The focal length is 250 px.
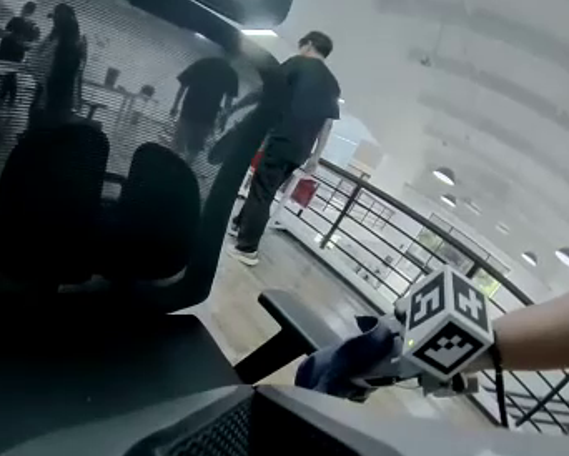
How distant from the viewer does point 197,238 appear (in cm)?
44.4

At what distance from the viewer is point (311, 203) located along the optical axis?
3.222 metres

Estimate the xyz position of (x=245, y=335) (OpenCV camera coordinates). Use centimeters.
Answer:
(-20.0, 57.2, 124.7)

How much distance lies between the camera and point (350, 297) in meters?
2.451

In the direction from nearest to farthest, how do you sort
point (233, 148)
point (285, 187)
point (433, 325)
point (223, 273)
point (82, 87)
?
point (433, 325), point (82, 87), point (233, 148), point (223, 273), point (285, 187)

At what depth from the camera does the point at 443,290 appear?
0.725ft

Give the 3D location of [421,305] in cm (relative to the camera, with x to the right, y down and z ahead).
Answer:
(14.4, 7.6, 24.1)

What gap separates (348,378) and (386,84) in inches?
179.26

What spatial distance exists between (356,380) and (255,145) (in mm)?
430

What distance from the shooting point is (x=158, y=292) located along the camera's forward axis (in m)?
0.441

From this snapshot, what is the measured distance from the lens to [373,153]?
178.88 inches

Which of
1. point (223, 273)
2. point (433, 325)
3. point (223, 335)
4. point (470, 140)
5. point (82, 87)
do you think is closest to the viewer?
point (433, 325)

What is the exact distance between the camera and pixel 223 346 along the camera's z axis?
109.4 cm

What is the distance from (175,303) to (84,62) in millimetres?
456

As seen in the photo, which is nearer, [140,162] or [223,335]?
[140,162]

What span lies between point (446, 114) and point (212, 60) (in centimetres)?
449.9

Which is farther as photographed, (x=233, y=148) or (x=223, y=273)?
(x=223, y=273)

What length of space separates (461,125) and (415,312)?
459.0 cm

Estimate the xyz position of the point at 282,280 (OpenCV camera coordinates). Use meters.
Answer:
(-0.015, 0.430, 2.035)

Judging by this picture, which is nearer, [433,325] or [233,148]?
[433,325]

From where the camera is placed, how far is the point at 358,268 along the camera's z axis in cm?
289.1

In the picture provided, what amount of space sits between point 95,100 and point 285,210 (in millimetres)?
3000

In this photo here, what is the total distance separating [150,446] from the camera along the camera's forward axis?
0.150 feet
